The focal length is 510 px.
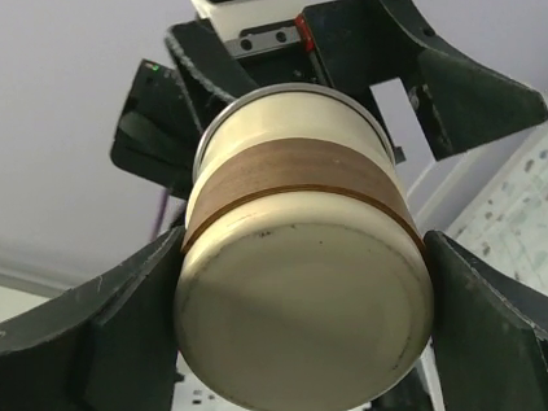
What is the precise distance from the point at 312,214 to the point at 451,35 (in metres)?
0.553

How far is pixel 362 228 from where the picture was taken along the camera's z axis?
0.111 m

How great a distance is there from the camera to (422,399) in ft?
1.690

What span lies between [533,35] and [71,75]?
1.817 feet

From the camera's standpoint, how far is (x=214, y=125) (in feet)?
0.578

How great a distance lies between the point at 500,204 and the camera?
2.120 ft

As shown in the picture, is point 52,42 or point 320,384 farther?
point 52,42

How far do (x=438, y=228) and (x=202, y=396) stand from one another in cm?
42.3

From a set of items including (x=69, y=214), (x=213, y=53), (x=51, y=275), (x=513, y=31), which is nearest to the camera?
(x=213, y=53)

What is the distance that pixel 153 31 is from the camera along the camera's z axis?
578 mm

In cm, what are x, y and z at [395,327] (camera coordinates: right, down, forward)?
(2.9, 2.9, 12.0)

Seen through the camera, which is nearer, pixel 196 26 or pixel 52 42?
pixel 196 26

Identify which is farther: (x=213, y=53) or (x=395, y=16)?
(x=395, y=16)

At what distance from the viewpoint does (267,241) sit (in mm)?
110

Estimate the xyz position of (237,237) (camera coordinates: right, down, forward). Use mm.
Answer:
(-8, 7, 110)

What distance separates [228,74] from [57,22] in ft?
1.458

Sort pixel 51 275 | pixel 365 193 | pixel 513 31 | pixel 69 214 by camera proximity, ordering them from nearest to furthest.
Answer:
pixel 365 193 < pixel 513 31 < pixel 69 214 < pixel 51 275

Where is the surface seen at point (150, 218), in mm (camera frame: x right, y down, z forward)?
(-174, 18, 744)

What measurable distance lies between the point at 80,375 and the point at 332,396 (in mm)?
74

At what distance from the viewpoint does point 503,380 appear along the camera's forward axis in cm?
8.1

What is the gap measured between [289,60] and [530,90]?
12.3 centimetres

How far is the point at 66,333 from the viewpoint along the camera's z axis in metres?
0.077

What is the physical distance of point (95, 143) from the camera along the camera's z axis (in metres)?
0.666
